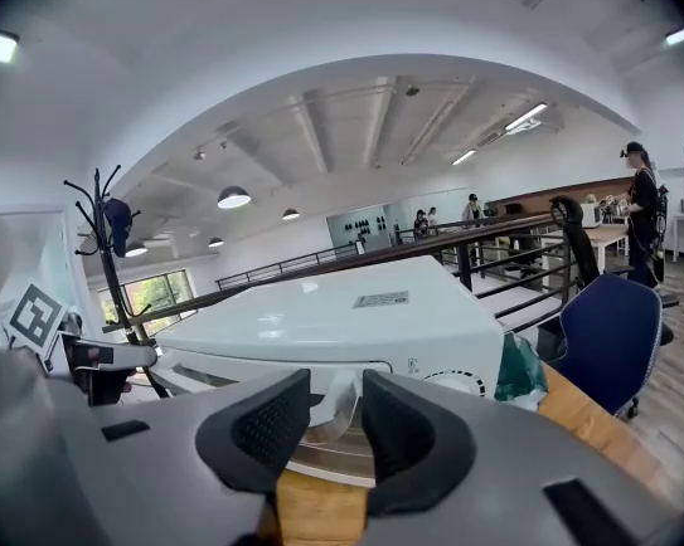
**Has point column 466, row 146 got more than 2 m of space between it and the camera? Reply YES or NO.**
YES.

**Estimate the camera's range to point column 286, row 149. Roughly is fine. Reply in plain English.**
The camera is 3.9 m from point column 286, row 149.

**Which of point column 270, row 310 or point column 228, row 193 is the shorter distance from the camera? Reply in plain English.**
The closer one is point column 270, row 310.

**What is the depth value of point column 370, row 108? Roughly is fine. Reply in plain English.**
Around 3.2 m.

